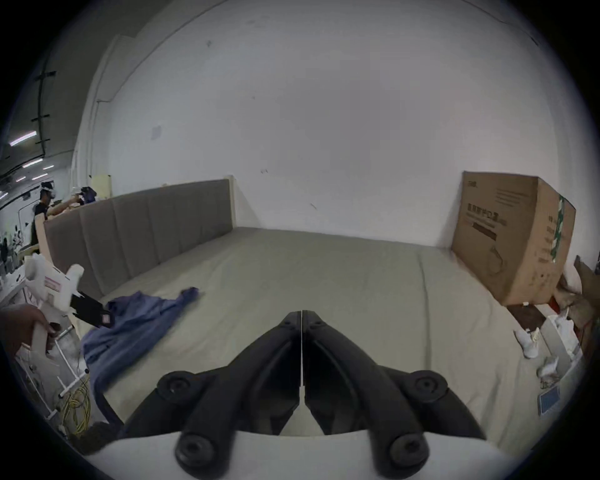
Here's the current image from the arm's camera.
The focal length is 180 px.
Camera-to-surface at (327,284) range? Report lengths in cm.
Roughly 57.5 cm

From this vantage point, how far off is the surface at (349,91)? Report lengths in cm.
Roughly 76.2 cm

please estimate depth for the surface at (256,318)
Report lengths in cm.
Roughly 41.8 cm

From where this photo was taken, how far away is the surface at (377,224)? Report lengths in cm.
Roughly 98.7 cm

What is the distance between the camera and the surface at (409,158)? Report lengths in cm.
Roughly 80.4 cm

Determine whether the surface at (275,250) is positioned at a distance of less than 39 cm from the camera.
No

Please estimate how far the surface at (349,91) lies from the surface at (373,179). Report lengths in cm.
Roughly 54.8 cm

